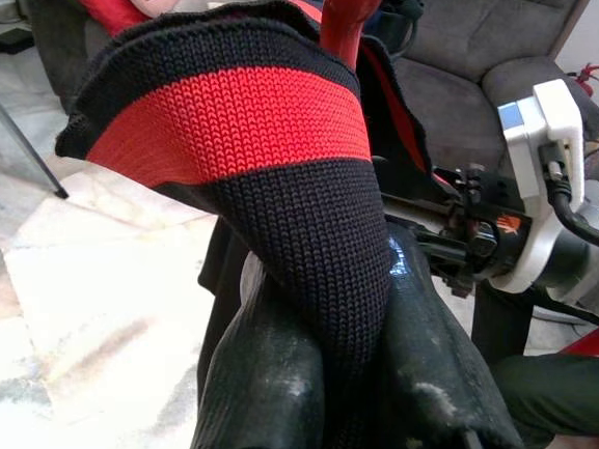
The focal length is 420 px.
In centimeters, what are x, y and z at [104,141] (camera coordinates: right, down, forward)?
(-3.4, -1.4, 7.3)

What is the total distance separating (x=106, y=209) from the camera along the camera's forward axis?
1.314 m

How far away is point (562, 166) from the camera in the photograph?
0.186m

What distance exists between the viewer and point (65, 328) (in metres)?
0.989

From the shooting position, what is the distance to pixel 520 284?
0.235 m

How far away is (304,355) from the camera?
5.5 centimetres

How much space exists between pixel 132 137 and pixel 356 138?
36 mm

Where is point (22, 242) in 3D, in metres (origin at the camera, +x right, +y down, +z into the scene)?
(-0.766, 0.049, 1.159)

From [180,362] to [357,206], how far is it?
3.327 feet

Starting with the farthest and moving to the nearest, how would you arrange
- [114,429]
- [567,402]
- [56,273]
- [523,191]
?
[56,273] > [114,429] > [567,402] > [523,191]

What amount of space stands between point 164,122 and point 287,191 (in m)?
0.021

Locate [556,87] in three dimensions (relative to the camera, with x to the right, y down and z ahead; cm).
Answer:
(11.6, -6.2, 18.8)

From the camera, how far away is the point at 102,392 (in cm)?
89.5

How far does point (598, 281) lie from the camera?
0.240 meters

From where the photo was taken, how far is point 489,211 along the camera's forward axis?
0.223 m

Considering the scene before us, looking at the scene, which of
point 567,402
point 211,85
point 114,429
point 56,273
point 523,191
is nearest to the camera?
point 211,85

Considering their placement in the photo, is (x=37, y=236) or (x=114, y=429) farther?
(x=37, y=236)

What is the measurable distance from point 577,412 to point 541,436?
7.8cm

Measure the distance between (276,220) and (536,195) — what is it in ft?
0.621

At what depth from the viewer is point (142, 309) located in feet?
3.500

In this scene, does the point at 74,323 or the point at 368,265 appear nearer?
the point at 368,265

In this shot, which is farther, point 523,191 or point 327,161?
point 523,191
